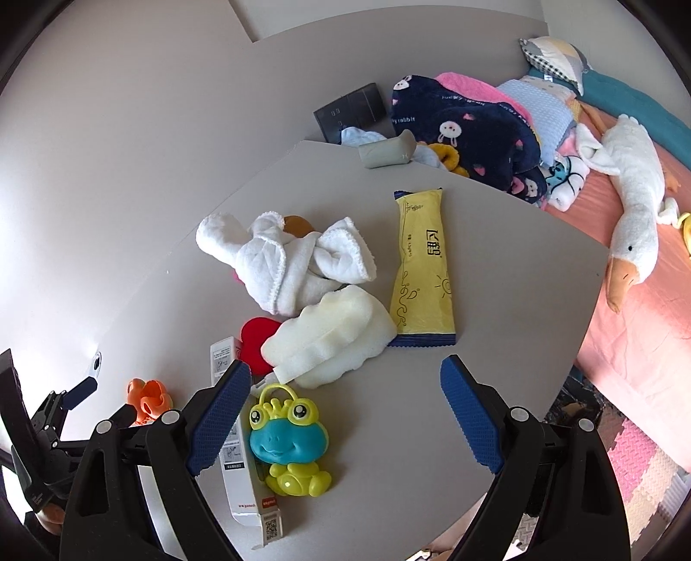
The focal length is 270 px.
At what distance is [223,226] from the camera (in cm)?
20.3

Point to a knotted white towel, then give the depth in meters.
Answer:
[290,259], 0.180 meters

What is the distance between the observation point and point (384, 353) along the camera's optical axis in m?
0.18

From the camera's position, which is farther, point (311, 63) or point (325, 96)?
point (325, 96)

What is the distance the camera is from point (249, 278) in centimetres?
18.2

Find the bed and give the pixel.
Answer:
(648, 328)

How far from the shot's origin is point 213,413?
0.248 feet

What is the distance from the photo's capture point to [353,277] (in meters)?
0.18

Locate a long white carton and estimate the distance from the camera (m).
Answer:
(242, 454), 0.144 m

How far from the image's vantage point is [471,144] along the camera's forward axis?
349 mm

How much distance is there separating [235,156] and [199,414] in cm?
42.7

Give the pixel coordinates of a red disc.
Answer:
(257,341)

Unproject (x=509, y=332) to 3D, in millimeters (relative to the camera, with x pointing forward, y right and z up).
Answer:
(157, 114, -30)

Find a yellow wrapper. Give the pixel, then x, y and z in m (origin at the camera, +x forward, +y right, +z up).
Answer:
(422, 268), at (0.186, 0.056, 0.016)

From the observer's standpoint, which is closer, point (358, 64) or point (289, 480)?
point (289, 480)

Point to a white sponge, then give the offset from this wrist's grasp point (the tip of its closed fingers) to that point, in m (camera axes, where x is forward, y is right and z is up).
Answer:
[328,337], offset (0.019, -0.010, 0.010)

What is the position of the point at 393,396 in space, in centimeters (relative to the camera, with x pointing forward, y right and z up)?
(16.3, 3.2, -7.0)

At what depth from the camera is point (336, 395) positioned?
17.6 centimetres

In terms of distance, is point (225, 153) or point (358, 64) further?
point (358, 64)

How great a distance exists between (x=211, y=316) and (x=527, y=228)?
326mm

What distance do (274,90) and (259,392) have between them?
0.45 meters

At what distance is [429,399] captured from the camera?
154mm

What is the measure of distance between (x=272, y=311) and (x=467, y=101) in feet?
1.60
